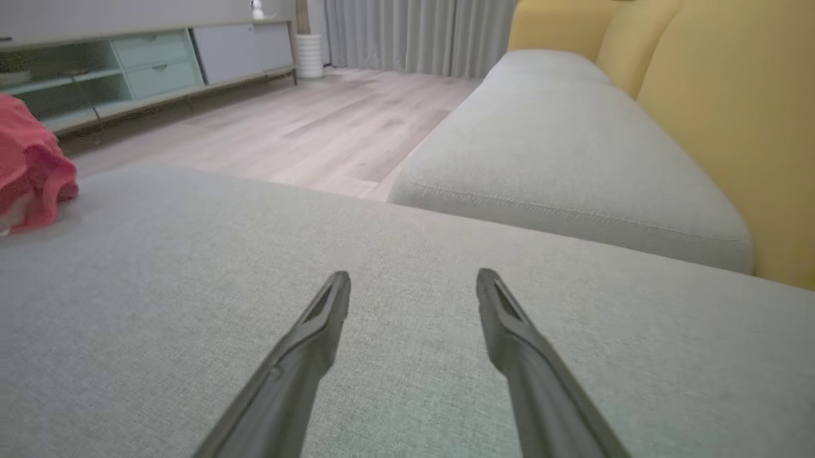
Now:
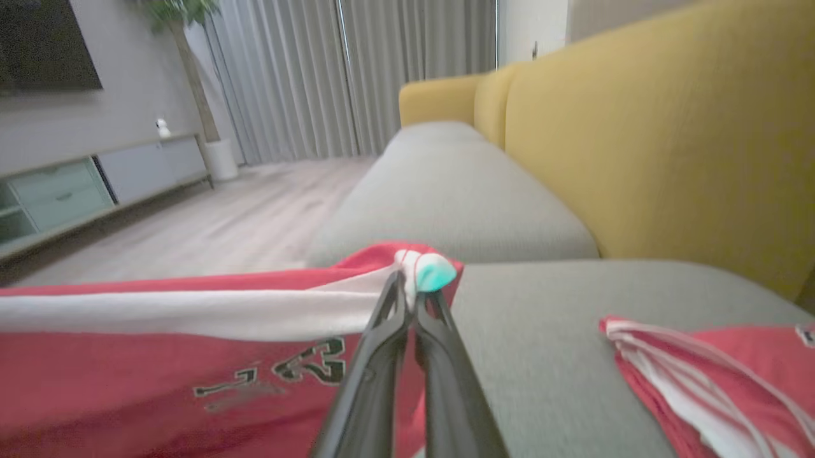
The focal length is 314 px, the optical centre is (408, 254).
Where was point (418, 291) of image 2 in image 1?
moved
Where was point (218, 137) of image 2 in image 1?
[309, 30]
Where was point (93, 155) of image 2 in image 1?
[189, 27]
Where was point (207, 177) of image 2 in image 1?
[292, 71]
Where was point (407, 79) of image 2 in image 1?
out of view
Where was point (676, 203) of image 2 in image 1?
out of view
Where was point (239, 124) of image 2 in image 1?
[331, 19]
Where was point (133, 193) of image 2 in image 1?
[222, 76]
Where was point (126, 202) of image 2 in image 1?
[215, 84]
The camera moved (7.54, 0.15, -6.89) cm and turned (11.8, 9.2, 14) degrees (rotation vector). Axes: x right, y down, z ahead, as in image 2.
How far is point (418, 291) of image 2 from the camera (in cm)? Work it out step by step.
Match in image 1: it moved, so can't triangulate
Estimated depth ~ 9.1 cm
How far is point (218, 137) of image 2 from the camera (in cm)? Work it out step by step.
Match in image 1: (309, 30)
Lens distortion: small
Without the rotation = (309, 30) rotated by (-11.8, -9.2, -14) degrees = (222, 137)
Disparity in x = 222 - 218 = 4 px, too small to triangulate
Estimated depth ~ 311.6 cm
